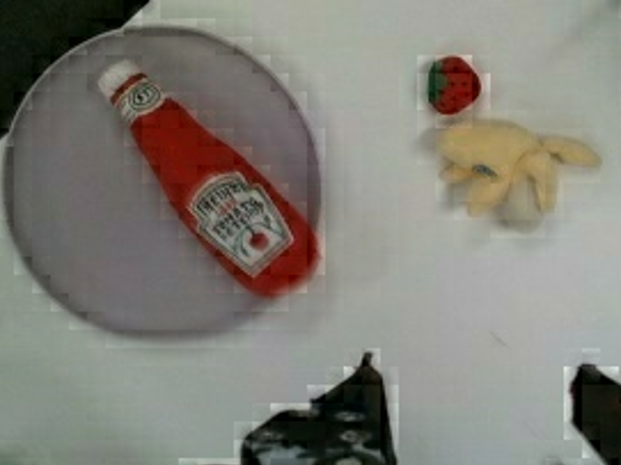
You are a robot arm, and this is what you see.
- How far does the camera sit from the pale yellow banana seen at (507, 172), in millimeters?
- about 540 millimeters
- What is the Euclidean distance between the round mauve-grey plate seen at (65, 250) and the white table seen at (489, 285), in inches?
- about 13.0 inches
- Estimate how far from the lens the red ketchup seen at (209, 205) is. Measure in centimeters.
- about 49.2 centimeters
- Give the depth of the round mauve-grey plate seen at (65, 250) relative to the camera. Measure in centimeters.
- about 53.8 centimeters
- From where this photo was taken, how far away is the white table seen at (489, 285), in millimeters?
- about 560 millimeters
